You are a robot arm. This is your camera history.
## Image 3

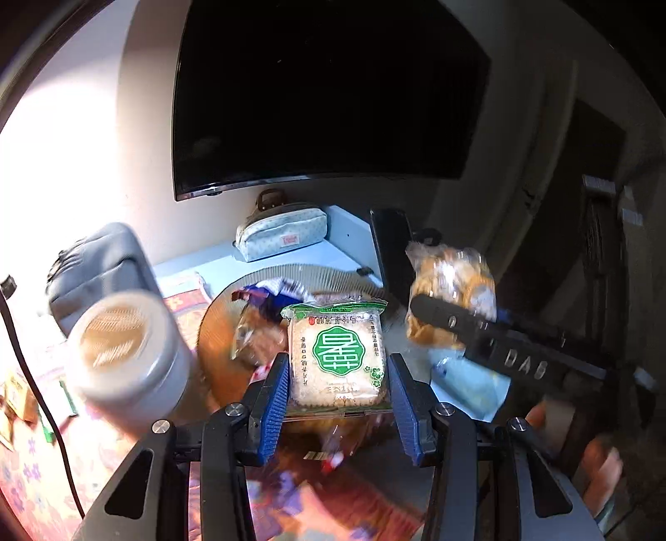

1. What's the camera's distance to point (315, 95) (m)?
0.32
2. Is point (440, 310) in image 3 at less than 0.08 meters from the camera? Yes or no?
no
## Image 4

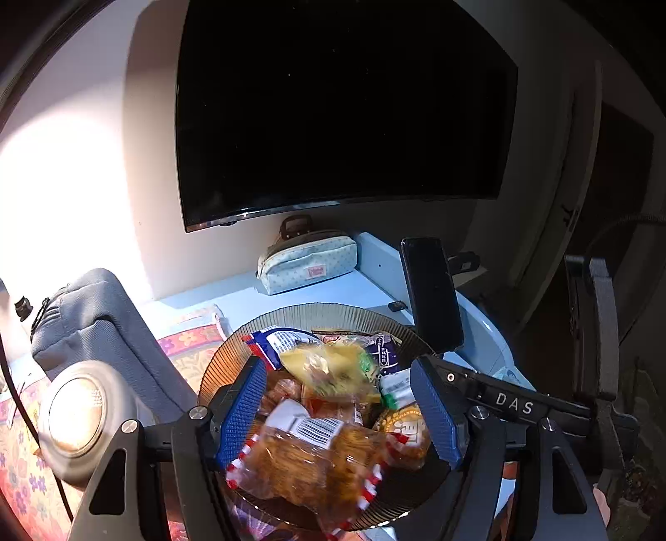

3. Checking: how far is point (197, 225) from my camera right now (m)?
0.30
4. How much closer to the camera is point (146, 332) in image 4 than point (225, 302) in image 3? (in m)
0.15
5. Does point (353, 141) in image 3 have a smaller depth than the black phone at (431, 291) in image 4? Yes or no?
no
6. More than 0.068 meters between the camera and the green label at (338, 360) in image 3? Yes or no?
yes
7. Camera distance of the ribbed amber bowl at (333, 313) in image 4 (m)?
0.34
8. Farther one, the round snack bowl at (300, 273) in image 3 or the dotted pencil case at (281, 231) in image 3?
dotted pencil case
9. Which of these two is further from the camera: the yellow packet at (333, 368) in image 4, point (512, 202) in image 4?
point (512, 202) in image 4
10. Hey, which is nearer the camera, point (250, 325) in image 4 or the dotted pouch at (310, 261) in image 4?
point (250, 325) in image 4
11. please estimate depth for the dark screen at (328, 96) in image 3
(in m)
0.34
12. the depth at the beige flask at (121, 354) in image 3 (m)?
0.08
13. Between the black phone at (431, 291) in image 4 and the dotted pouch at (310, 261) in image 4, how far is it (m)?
0.23
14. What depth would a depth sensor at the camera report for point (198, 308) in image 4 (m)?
0.41
